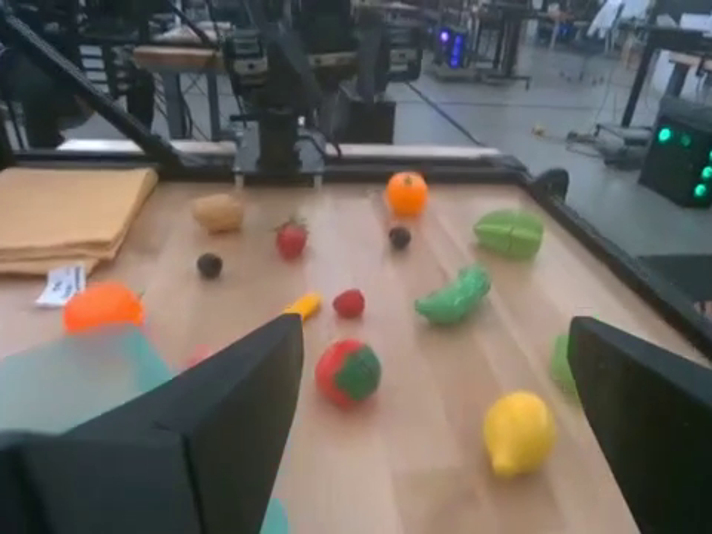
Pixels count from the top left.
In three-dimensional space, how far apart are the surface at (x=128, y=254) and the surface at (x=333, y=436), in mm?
Around 309 mm
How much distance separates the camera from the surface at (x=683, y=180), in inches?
Around 118.6 in
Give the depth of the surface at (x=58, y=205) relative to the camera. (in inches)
Around 21.1 in
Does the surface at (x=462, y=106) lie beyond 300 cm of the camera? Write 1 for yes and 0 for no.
1
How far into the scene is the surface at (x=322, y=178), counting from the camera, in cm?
Around 69.2 cm
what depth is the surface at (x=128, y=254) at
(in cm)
Around 49.6 cm
